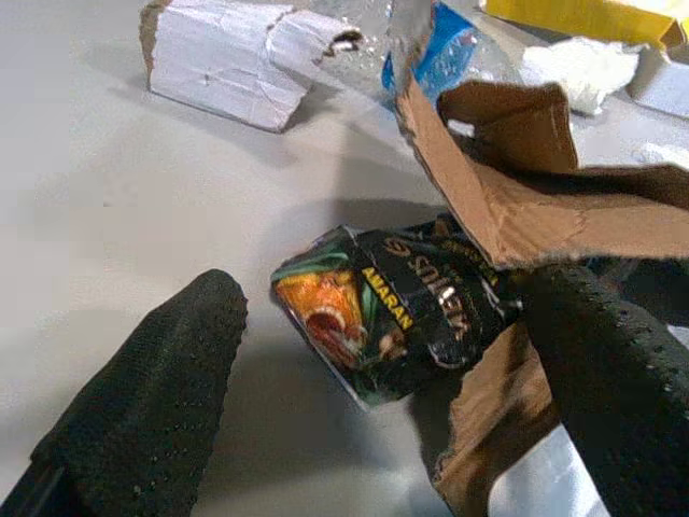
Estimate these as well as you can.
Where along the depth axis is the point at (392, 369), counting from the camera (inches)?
About 4.1 inches.
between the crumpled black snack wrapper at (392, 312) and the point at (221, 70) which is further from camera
The point at (221, 70).
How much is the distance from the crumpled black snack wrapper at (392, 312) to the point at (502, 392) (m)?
About 0.030 meters.
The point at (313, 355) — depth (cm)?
About 11.8 centimeters.
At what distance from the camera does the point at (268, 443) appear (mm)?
About 99 millimeters.
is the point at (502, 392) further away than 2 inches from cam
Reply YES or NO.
YES.
